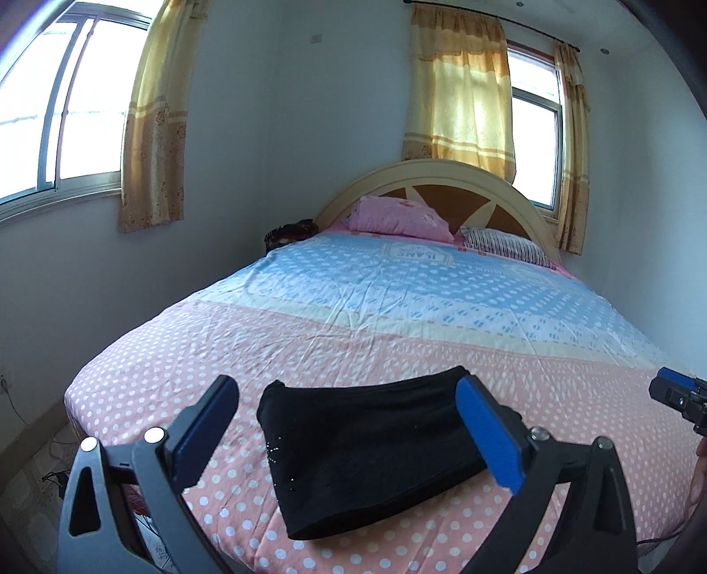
### please estimate depth for the spot at pixel x=295, y=163
I need it in centimetres. Round it. Just the number.
194

### Could you estimate how far the bed at pixel x=397, y=326 is from the camera, in centimetres? Round it. Just the number.
54

### What's the distance to the spot at pixel x=359, y=115 from the camera position, in centimetres? Round it. Just the number.
169

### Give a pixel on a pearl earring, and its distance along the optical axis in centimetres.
not in frame

